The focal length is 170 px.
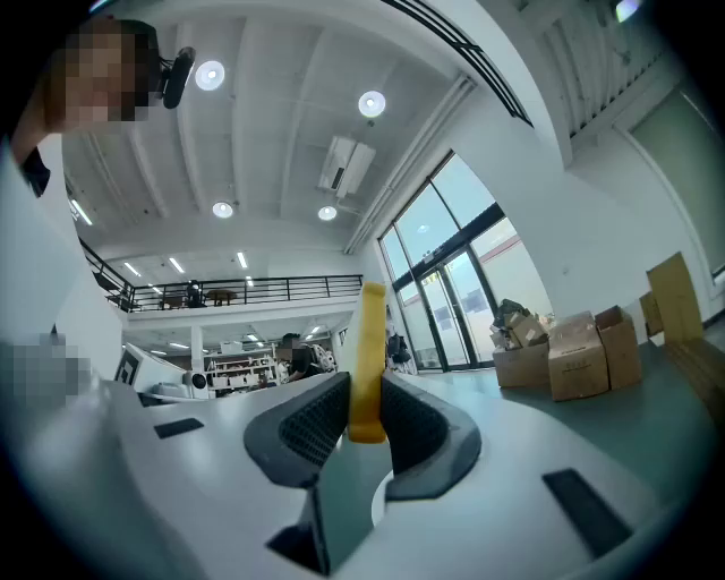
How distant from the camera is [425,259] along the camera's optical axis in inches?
160.43

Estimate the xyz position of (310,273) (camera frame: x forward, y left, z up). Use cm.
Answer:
(542.0, 172.8, 48.8)

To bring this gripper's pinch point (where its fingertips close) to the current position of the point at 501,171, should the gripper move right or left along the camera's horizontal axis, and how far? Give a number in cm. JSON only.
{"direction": "right", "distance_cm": 229.9}

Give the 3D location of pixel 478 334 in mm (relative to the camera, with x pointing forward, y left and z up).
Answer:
(3004, -2298, -929)

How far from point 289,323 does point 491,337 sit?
5.197m

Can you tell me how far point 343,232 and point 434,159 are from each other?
4.136m

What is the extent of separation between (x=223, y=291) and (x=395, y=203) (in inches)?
216.81

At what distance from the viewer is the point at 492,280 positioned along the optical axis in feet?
8.975

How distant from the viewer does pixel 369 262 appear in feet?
18.896

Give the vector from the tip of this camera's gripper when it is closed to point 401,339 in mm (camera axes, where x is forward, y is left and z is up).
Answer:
(4065, -954, -1230)

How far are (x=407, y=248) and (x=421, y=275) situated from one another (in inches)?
38.58

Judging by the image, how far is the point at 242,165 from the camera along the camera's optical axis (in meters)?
3.529

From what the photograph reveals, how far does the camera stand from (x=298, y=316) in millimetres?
4604

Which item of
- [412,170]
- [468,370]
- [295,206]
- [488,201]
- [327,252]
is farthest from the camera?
[327,252]

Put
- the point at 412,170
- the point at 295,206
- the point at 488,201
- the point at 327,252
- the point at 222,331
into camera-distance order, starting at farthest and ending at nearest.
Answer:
the point at 327,252
the point at 295,206
the point at 222,331
the point at 412,170
the point at 488,201

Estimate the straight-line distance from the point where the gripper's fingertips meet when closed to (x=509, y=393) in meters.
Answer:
2.672

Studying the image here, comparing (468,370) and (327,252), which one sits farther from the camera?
(327,252)

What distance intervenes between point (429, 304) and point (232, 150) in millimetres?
6397

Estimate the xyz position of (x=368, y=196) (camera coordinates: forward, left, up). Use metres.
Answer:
(5.303, -0.156, 3.070)

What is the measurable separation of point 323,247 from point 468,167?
4.890 m

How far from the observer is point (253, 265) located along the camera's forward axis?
5214mm

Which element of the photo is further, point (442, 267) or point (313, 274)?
point (313, 274)

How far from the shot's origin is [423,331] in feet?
14.063

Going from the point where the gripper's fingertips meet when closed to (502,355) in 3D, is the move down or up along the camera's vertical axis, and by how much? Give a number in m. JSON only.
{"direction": "down", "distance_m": 0.842}

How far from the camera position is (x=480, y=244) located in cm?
289.4

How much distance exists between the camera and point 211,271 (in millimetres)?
4763

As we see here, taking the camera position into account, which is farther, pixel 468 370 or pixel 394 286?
pixel 394 286
